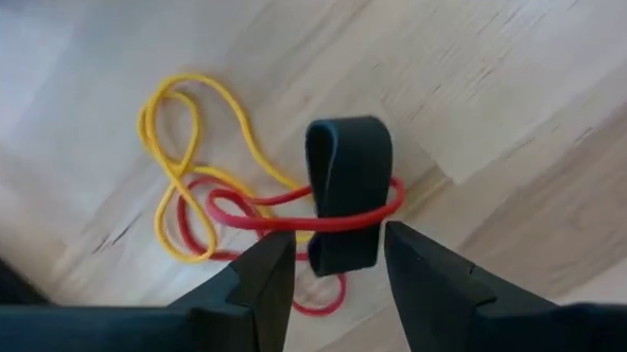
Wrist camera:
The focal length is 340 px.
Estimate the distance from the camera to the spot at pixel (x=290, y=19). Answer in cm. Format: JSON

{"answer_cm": 11.1}

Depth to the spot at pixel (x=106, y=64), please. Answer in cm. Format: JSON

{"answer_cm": 12.4}

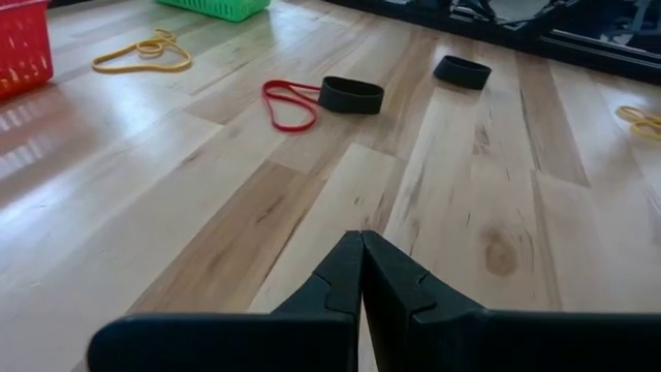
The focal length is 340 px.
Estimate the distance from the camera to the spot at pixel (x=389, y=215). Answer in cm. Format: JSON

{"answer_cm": 19.8}

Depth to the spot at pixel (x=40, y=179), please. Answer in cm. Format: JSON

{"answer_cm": 18.2}

